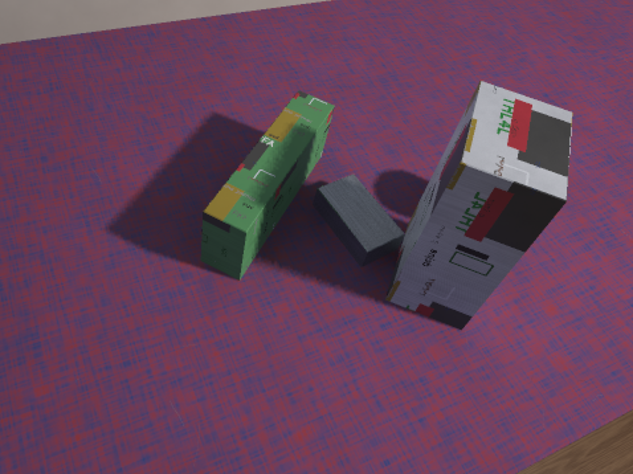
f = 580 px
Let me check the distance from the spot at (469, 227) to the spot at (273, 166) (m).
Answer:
0.18
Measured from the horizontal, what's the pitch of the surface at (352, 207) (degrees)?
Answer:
0
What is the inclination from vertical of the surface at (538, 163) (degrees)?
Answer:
90
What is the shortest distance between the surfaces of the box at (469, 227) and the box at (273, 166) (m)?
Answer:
0.11
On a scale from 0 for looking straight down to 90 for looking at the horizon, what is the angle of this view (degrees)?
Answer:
37
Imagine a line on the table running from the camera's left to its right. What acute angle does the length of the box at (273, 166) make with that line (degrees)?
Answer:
66
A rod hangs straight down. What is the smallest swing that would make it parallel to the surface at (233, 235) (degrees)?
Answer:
1
